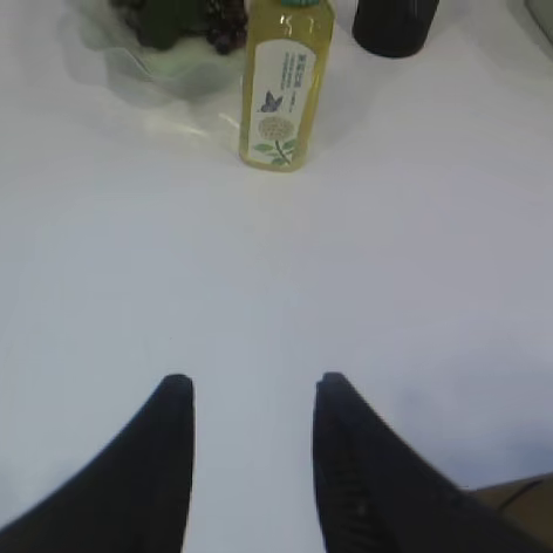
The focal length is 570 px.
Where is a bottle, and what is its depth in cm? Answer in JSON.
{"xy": [288, 40], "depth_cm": 40.2}
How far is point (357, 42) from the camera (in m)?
0.622
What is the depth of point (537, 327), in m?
0.433
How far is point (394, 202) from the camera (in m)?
0.495
